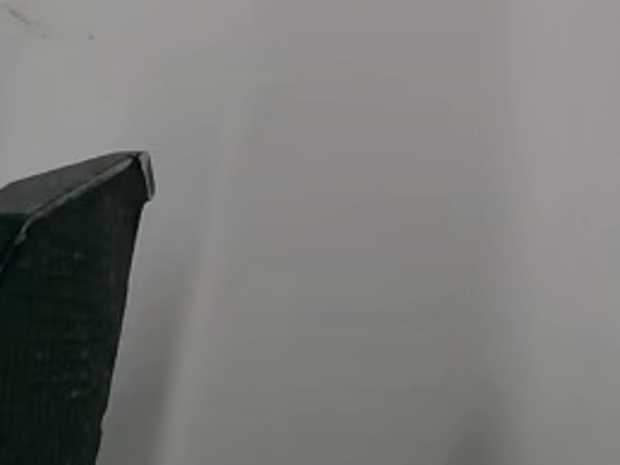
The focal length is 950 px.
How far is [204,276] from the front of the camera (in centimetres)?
15.9

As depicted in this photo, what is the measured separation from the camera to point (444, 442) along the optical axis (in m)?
0.137

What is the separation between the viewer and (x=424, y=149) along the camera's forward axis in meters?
0.159

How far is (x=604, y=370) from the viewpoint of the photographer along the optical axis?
13.5 centimetres

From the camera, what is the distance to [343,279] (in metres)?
0.152

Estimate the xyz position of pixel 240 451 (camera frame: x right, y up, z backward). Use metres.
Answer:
(-0.009, -0.031, -0.143)

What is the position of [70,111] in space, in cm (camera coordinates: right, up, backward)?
(-4.4, 2.3, -18.1)

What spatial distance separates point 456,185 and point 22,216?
9.0cm

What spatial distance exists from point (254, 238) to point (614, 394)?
0.204 feet

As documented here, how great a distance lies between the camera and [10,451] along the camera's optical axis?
7.3 cm

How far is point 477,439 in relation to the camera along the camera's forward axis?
0.446ft

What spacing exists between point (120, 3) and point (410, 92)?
0.065 metres

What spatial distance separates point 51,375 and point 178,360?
0.073 m

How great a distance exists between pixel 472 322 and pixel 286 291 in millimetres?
30

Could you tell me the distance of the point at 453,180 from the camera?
0.155 m

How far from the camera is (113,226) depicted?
0.096 metres

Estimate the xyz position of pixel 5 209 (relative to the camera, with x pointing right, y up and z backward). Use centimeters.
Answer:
(-2.4, 0.2, -7.9)
